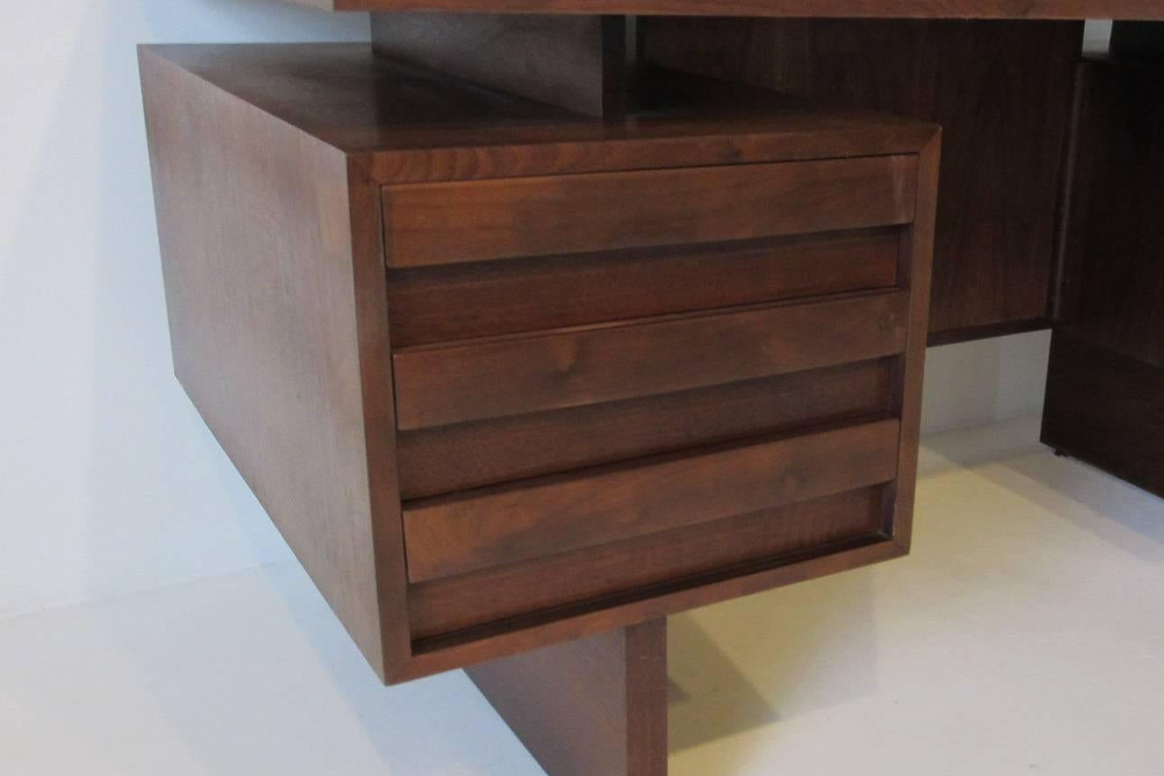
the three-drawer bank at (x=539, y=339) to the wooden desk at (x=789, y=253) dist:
25 cm
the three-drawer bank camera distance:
157 cm
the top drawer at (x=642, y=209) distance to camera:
159 cm
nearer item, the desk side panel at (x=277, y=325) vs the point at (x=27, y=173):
the desk side panel at (x=277, y=325)
